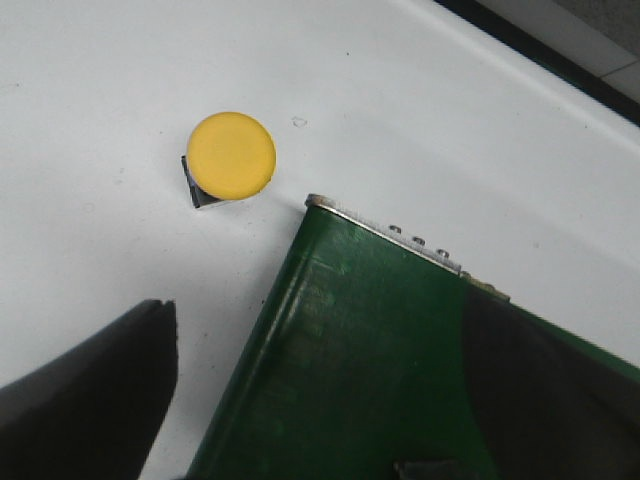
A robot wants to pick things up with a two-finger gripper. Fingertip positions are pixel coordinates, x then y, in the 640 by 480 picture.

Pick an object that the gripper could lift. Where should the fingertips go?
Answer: [[166, 141], [283, 192]]

